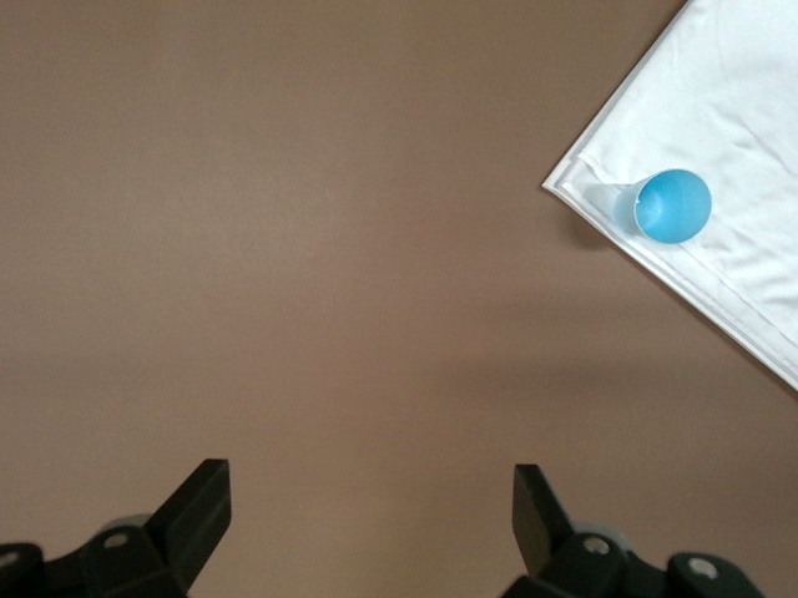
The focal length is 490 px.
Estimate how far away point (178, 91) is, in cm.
55.0
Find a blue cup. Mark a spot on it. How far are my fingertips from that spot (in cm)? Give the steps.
Where the fingertips would meet: pixel (372, 486), depth ≈ 16.4 cm
Blue cup: pixel (671, 208), depth ≈ 54.6 cm
Ahead = object depth - fingertip depth = 54.6 - 16.4 = 38.2 cm
Right of the fingertips ≈ 31.6 cm
Down from the fingertips ≈ -17.1 cm
Total distance = sqrt(ahead^2 + right^2 + down^2) = sqrt(38.2^2 + 31.6^2 + (-17.1)^2) = 52.4 cm
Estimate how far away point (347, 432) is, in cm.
58.9
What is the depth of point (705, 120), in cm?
55.6
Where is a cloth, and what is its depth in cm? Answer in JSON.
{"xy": [707, 105], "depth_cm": 55.3}
